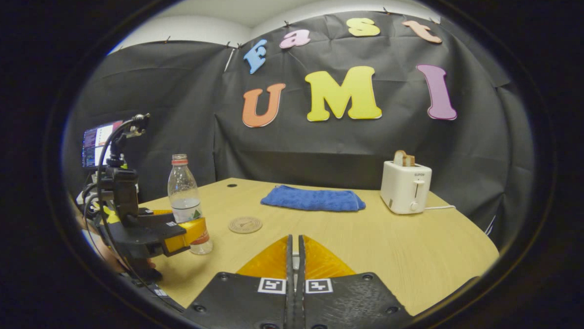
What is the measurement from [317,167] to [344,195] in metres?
0.292

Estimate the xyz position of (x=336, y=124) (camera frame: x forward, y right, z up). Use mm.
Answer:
(759, 219, 226)

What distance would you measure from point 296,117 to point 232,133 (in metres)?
0.553

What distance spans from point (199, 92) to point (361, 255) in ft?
5.209

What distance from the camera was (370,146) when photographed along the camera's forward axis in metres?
0.679

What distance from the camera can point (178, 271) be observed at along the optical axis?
0.167 m

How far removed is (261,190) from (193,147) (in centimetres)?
84.3

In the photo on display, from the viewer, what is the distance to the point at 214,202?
56.4 centimetres

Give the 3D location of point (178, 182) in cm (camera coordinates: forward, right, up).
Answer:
(21.5, -18.5, -2.8)

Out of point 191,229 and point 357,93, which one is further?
point 357,93

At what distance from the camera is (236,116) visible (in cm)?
116.8

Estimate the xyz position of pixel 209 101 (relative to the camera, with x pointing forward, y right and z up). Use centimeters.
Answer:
(121.9, -73.4, 65.6)

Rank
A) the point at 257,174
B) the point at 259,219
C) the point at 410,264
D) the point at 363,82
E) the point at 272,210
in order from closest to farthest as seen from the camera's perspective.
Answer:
the point at 410,264, the point at 259,219, the point at 272,210, the point at 363,82, the point at 257,174

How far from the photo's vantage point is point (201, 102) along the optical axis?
116.4 centimetres

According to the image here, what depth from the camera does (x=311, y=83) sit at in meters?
0.810

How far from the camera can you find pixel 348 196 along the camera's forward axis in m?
0.562

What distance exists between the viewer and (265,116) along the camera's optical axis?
1.012 metres

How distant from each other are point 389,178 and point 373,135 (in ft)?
0.865

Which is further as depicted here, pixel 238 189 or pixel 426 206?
pixel 238 189

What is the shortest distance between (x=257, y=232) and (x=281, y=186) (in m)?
0.344

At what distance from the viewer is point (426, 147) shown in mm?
536

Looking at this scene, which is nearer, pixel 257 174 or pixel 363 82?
pixel 363 82

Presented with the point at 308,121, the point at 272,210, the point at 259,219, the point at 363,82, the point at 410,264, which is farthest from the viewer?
the point at 308,121
